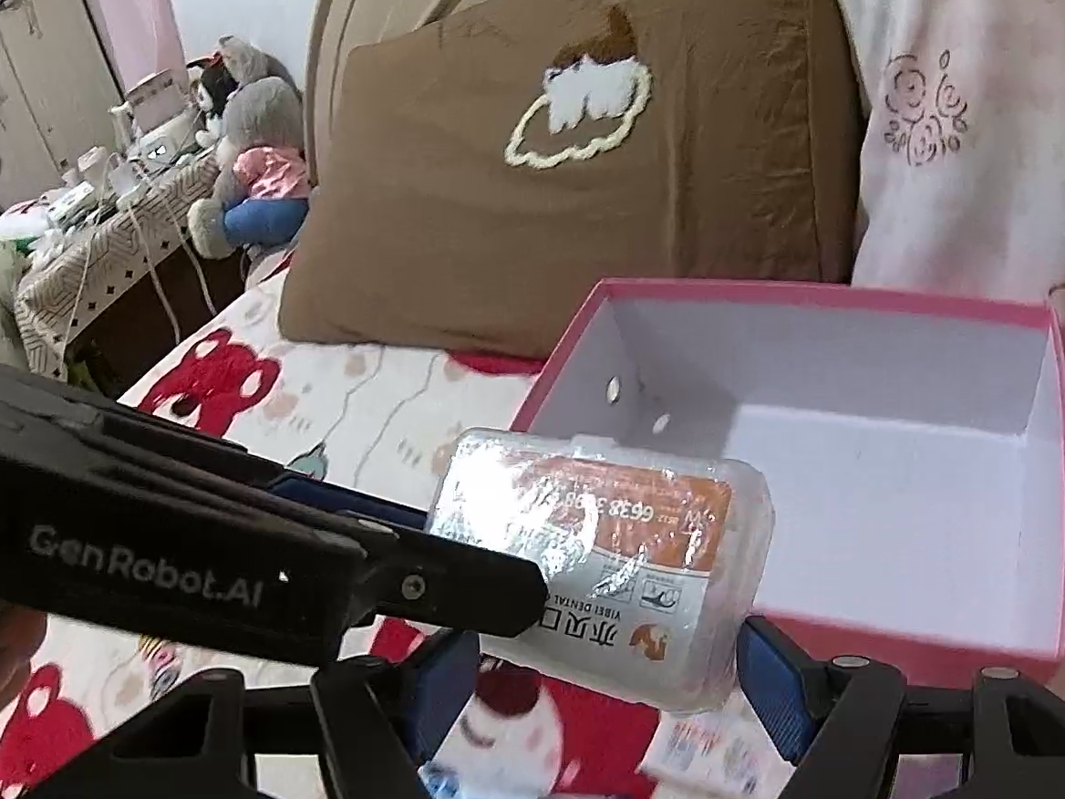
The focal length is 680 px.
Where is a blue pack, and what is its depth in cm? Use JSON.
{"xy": [460, 795], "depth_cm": 32.5}
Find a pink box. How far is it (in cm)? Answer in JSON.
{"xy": [788, 294], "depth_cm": 37.4}
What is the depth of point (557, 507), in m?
0.137
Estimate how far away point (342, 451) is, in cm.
58.0
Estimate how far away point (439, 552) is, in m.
0.109
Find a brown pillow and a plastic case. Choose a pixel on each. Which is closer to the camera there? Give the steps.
Brown pillow: at (605, 165), depth ≈ 44.9 cm
Plastic case: at (605, 565), depth ≈ 13.0 cm
Compare the depths: 13.0 < 44.9
Answer: plastic case
